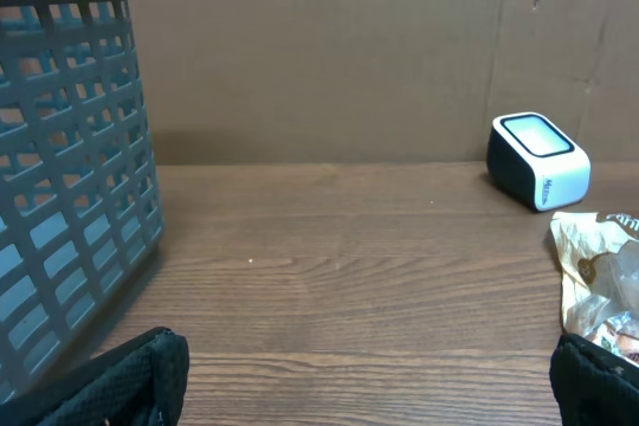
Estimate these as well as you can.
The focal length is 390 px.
left or right to line up w/ the white barcode scanner near (539, 165)?
right
The basket near (73, 212): left or right of the hand?
left
What's the approach distance from the fingertips to the white barcode scanner near (539, 165) in centimetres? Digits only.
36.4
Moving forward 6 cm along where it's aimed, does the hand stay short of the basket near (73, 212)? Answer yes or no.
yes
